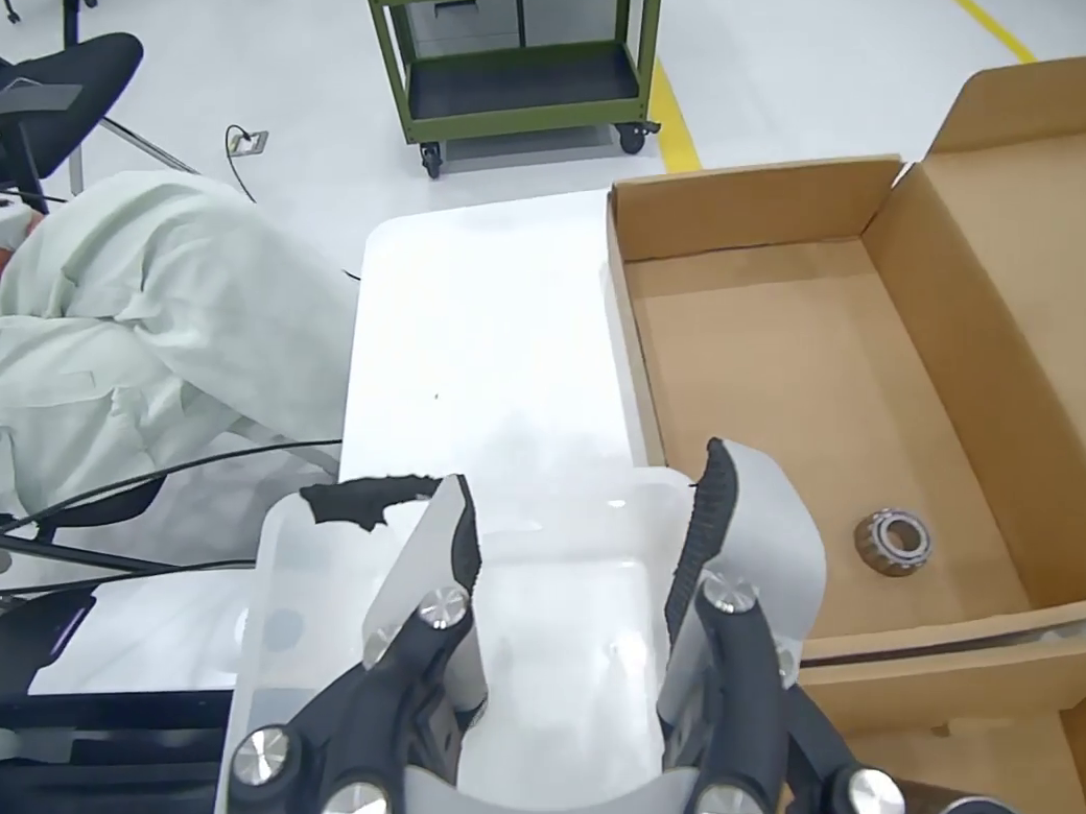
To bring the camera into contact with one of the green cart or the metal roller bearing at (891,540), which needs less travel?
The metal roller bearing.
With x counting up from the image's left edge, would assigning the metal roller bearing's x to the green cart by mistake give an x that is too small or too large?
Too large.
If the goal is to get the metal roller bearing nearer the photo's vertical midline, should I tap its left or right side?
Right.
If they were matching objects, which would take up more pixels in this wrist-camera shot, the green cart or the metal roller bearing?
The metal roller bearing.
